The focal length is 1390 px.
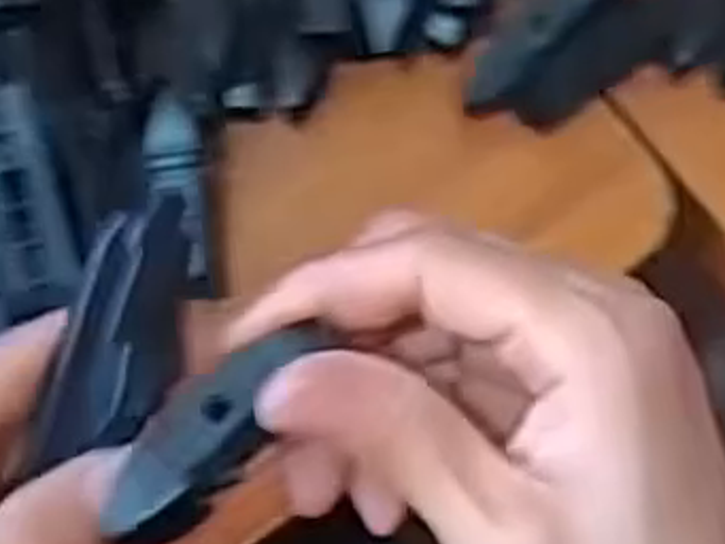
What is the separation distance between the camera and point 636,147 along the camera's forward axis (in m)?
0.38

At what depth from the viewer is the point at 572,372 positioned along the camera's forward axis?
0.787 feet

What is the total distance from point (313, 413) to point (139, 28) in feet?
0.52

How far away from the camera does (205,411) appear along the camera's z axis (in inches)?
9.71

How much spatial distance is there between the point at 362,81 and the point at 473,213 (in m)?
0.05

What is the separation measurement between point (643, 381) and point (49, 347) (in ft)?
0.34

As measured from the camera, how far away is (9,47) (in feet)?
1.16

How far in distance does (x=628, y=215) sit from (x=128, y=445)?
18.0 cm

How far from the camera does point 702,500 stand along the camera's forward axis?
9.48 inches

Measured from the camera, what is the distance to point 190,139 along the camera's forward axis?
352 mm

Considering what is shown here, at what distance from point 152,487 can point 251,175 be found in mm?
147

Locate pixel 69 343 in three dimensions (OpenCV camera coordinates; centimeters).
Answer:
(-5.2, 1.3, 25.0)

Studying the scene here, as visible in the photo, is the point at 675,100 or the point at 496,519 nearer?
the point at 496,519

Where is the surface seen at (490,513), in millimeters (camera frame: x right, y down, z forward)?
(22, 42, 242)

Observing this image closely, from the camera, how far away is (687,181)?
1.249ft

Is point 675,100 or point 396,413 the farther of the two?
point 675,100

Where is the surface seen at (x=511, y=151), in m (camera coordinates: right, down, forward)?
(0.041, -0.033, 0.379)

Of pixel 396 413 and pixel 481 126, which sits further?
pixel 481 126

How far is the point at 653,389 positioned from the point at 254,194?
0.533 feet

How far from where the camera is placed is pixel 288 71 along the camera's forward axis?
0.37 m

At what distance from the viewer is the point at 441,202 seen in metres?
0.38
